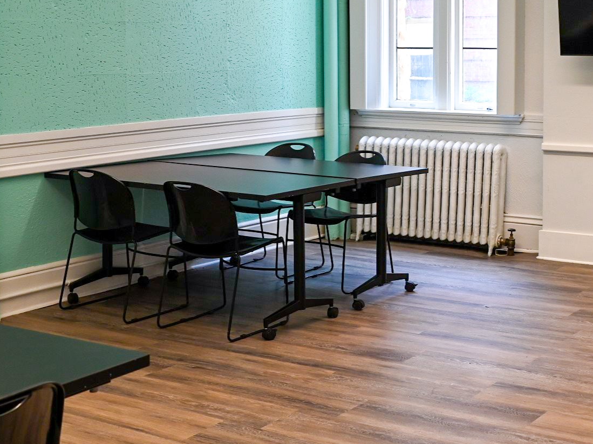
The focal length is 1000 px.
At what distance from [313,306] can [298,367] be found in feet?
3.32

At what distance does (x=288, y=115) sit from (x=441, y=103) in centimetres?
118

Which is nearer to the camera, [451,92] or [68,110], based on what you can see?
[68,110]

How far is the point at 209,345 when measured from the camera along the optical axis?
5.19 metres

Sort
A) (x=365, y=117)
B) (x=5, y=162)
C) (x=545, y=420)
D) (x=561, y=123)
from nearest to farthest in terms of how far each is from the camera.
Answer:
(x=545, y=420), (x=5, y=162), (x=561, y=123), (x=365, y=117)

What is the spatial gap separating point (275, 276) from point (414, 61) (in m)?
2.25

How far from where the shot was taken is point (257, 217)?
718cm

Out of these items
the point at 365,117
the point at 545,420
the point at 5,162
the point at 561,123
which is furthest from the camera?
the point at 365,117

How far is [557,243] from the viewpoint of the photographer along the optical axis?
22.4 feet

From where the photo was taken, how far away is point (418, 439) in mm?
3853

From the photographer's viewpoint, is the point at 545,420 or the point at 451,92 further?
the point at 451,92

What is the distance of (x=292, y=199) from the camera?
205 inches

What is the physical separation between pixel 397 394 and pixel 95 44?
290cm

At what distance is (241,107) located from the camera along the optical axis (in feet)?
23.1

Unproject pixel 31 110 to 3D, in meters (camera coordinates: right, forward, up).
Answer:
(-1.44, 5.69, 0.62)

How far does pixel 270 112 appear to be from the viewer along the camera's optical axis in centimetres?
725

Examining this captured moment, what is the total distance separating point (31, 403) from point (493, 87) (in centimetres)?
574

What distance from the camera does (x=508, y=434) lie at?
387cm

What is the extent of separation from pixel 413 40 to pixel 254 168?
222cm

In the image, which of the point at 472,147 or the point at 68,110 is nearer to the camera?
the point at 68,110

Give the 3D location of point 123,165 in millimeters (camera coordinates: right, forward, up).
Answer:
(-1026, 6224, 354)

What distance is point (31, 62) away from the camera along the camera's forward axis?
18.6 feet

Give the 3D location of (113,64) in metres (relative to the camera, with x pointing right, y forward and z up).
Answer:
(-1.08, 6.11, 0.95)
